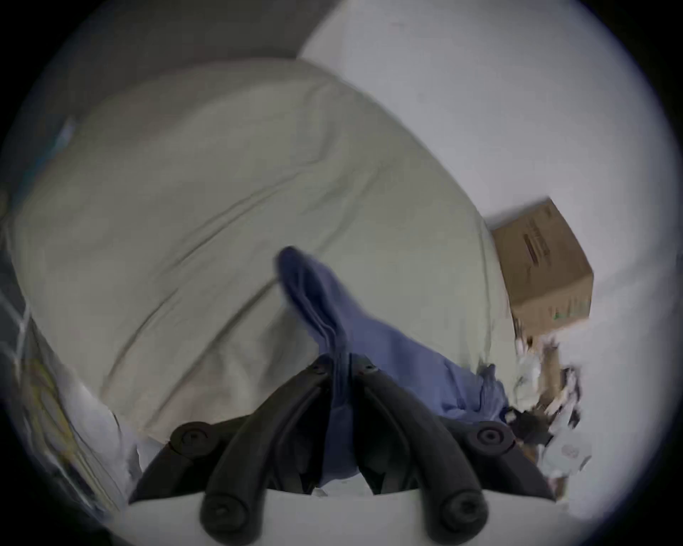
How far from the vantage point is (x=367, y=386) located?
0.07 meters

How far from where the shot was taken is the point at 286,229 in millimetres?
220

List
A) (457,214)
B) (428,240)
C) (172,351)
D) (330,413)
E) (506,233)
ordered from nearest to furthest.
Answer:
(330,413), (172,351), (428,240), (457,214), (506,233)

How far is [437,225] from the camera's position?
0.47 m

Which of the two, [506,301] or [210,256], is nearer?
[210,256]

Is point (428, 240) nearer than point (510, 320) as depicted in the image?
Yes

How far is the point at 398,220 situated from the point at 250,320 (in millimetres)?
310

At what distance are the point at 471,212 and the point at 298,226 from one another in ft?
3.13

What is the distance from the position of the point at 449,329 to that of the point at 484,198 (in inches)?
41.08

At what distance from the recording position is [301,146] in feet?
0.96

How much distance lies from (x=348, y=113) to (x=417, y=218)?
0.38m

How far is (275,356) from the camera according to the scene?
16.4 cm

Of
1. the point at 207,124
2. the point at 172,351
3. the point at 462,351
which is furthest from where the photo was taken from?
the point at 462,351

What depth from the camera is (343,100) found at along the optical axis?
0.52 metres

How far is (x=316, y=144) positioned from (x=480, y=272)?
60.7cm

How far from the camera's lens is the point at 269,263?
0.637 feet

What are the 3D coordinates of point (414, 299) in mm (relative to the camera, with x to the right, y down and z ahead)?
(115, 41, 305)

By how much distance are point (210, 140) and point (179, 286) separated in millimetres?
205

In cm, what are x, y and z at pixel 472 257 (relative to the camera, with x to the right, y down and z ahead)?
(42.2, -5.4, 56.6)

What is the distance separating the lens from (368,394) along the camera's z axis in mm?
71

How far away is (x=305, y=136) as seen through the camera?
1.007 ft

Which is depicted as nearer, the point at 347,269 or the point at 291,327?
the point at 291,327

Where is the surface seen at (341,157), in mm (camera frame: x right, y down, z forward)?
(-1, -220, 342)
